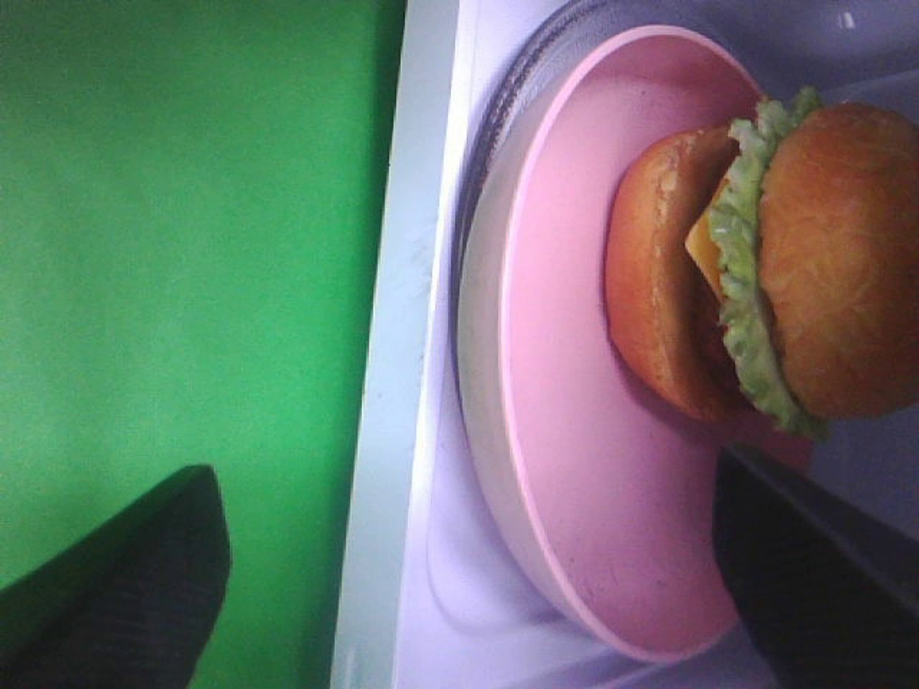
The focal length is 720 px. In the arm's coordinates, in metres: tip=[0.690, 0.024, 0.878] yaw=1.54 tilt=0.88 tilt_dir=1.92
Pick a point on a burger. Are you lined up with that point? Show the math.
Burger: pixel (781, 264)
Spot straight below the gripper: (165, 418)
Error right in the picture: about 0.128 m
Error up in the picture: about 0.040 m
Picture right, in the arm's axes = (cos(yaw), sin(yaw)) = (cos(1.54), sin(1.54)) = (0.031, 1.000)
Picture up, in the arm's axes = (-sin(yaw), cos(yaw)) = (-1.000, 0.031)
Move = error right * picture right + error up * picture up = 0.128 * (0.031, 1.000) + 0.040 * (-1.000, 0.031) = (-0.036, 0.129) m
New position = tip + move = (0.690, 0.024) + (-0.036, 0.129) = (0.654, 0.153) m
Length of the move = sqrt((-0.036)^2 + 0.129^2) = 0.134 m
Lined up (within 0.02 m)? 0.134 >= 0.02, so no
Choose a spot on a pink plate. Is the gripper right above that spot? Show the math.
Pink plate: pixel (573, 432)
Spot straight below the gripper: (165, 418)
Error right in the picture: about 0.118 m
Error up in the picture: about -0.016 m
Picture right, in the arm's axes = (cos(yaw), sin(yaw)) = (cos(1.54), sin(1.54)) = (0.031, 1.000)
Picture up, in the arm's axes = (-sin(yaw), cos(yaw)) = (-1.000, 0.031)
Move = error right * picture right + error up * picture up = 0.118 * (0.031, 1.000) + (-0.016) * (-1.000, 0.031) = (0.020, 0.118) m
New position = tip + move = (0.690, 0.024) + (0.020, 0.118) = (0.710, 0.142) m
Length of the move = sqrt(0.020^2 + 0.118^2) = 0.120 m
Lined up (within 0.02 m)? 0.120 >= 0.02, so no
